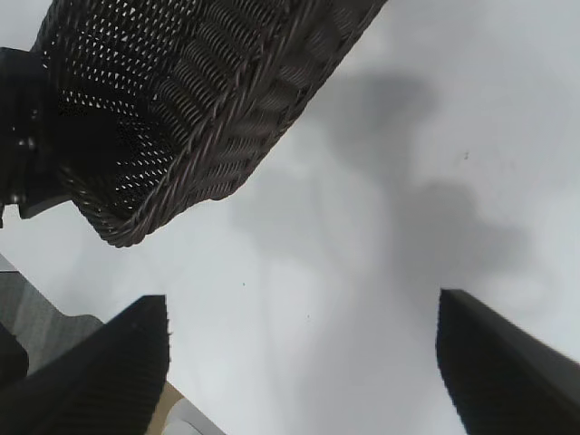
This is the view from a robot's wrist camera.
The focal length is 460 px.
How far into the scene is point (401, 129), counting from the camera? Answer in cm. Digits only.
29.1
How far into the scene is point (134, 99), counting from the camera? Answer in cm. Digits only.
36.1
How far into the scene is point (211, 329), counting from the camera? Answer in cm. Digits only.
35.2
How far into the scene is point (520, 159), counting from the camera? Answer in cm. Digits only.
25.3
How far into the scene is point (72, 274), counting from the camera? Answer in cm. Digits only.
46.1
